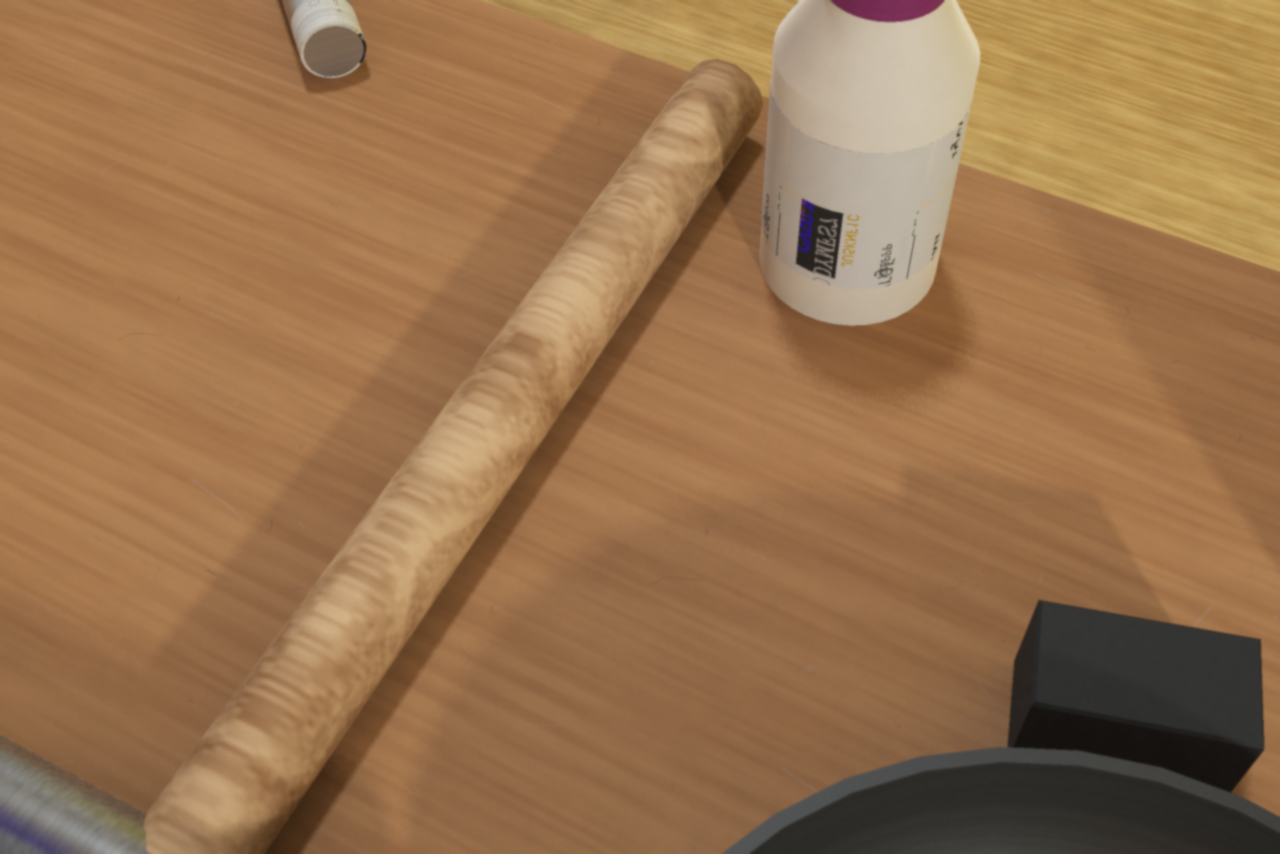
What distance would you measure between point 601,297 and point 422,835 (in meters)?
0.14

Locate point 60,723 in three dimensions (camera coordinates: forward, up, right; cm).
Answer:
(33.5, -6.8, -13.4)

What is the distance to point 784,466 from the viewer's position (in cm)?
37.4

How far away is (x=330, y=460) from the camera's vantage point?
378 mm

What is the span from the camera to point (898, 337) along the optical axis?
39.8 cm

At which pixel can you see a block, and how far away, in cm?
(1139, 692), 30.1 cm

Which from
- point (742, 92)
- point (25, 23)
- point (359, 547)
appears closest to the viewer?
point (359, 547)

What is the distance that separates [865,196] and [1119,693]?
0.14 metres

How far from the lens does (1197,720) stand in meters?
0.30

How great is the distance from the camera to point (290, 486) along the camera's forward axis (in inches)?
14.70

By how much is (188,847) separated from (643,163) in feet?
0.70

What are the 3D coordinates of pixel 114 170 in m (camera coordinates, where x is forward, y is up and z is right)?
(0.444, 0.078, -0.161)

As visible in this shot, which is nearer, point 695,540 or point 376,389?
point 695,540

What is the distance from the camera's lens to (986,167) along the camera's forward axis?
1564 millimetres

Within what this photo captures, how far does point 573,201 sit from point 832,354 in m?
0.09

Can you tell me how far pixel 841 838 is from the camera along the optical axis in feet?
0.91

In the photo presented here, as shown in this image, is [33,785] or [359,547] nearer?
[33,785]

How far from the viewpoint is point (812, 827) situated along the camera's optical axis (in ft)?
0.89
